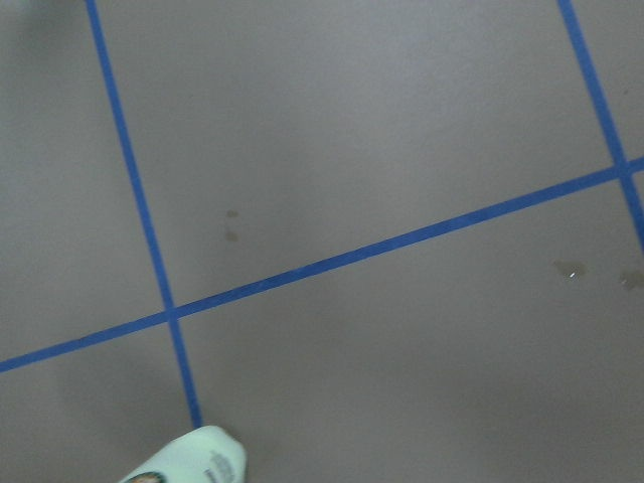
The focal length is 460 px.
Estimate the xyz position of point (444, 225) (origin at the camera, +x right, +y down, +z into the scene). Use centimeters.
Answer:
(10.2, -1.2, 38.6)

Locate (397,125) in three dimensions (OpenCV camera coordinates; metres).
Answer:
(0.065, -0.098, 0.397)

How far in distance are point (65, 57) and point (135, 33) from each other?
0.08 metres

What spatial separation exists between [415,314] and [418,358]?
0.120 feet

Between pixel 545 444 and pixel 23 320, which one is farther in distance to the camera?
pixel 23 320

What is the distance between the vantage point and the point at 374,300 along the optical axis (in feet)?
1.29

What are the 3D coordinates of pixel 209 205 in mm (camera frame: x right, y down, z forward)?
(-102, -31, 423)

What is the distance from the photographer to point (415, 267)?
389 mm

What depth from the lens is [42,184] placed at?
454 mm

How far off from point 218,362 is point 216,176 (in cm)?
16.8

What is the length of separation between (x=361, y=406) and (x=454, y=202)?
187 millimetres

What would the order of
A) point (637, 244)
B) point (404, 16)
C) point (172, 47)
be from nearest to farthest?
point (637, 244), point (404, 16), point (172, 47)

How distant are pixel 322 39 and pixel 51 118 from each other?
276mm

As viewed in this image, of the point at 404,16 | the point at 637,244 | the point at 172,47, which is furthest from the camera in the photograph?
the point at 172,47

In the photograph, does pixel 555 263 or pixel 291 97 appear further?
pixel 291 97

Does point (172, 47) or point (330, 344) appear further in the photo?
point (172, 47)

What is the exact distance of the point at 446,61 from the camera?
15.44 inches

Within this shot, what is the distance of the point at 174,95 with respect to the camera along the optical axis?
0.43 meters

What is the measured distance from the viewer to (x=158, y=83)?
17.20 inches

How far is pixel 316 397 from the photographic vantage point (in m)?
0.40

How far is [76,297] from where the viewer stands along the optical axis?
1.452 feet

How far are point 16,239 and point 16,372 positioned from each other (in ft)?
0.43

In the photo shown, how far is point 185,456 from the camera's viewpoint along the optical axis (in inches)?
13.30
